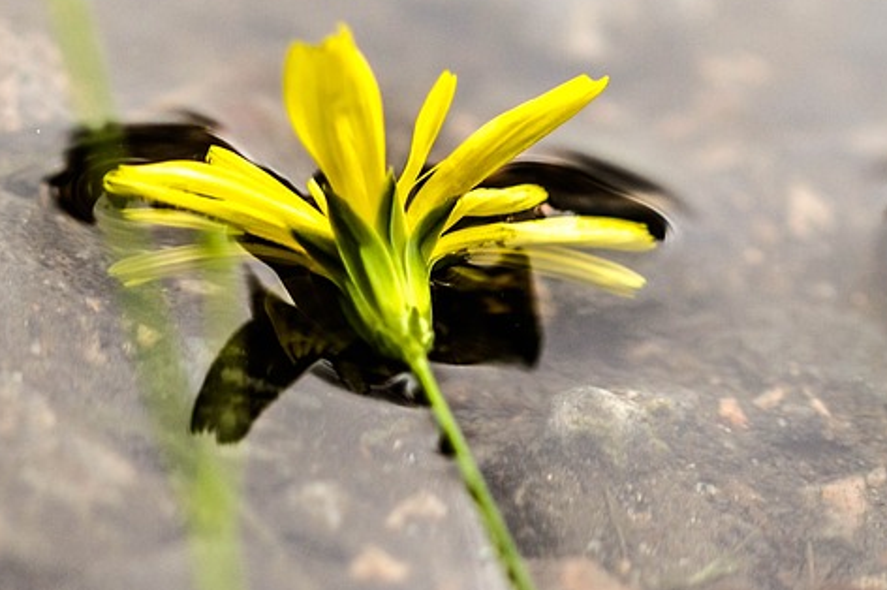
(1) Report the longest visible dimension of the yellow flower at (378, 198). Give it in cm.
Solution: 2.0 cm.
